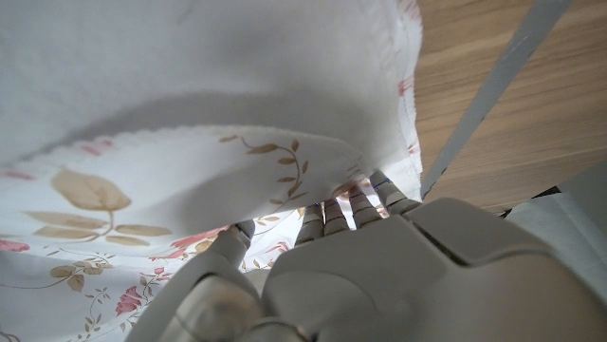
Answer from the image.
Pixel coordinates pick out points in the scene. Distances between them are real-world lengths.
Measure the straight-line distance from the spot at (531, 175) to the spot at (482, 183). 5.8 cm.
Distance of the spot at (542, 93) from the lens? 14.7 cm.
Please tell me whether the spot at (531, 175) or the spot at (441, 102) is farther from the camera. The spot at (531, 175).
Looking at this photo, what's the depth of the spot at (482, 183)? 27.3 cm.
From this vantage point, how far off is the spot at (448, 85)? 13.2 cm.
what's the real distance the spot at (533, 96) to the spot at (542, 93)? 0.5 cm.
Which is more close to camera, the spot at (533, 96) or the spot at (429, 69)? The spot at (429, 69).
